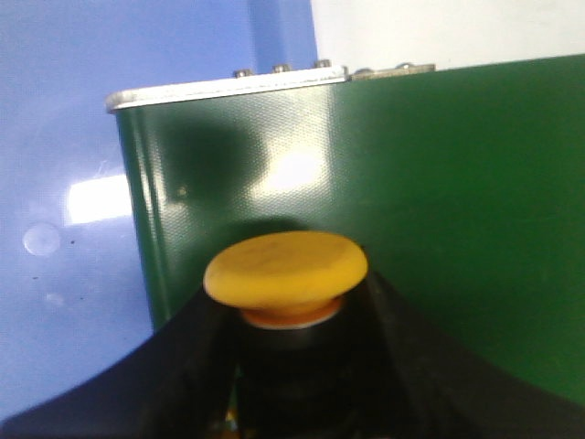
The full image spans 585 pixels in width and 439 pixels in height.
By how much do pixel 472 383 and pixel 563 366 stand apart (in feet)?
0.451

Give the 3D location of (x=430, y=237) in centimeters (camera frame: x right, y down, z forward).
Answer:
(5.0, 1.4, 16.4)

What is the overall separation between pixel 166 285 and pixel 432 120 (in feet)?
0.360

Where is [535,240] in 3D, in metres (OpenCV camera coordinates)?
(0.091, 0.016, 0.170)

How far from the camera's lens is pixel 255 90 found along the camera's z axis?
0.151 metres

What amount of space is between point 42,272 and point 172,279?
90mm

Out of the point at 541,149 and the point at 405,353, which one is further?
the point at 541,149

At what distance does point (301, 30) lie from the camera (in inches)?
8.49

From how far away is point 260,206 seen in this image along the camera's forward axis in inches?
6.02

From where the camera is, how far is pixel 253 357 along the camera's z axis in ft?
0.334

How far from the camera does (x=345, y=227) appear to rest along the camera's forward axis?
15.8cm

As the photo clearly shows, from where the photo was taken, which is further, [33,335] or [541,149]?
[33,335]

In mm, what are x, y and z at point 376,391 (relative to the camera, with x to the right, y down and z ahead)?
(17, 40, 93)

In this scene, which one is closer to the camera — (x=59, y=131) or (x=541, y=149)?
(x=541, y=149)

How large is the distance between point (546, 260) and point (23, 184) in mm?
221

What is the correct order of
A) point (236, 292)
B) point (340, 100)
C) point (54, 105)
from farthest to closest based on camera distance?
point (54, 105) > point (340, 100) > point (236, 292)

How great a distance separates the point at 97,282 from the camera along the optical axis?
0.207 m

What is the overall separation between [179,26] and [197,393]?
176 millimetres

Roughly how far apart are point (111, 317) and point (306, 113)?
0.439 feet

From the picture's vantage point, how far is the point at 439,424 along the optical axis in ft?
0.215

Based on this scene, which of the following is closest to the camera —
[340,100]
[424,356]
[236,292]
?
[424,356]

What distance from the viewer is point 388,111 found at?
0.520 ft

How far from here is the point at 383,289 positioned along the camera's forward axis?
0.350 ft
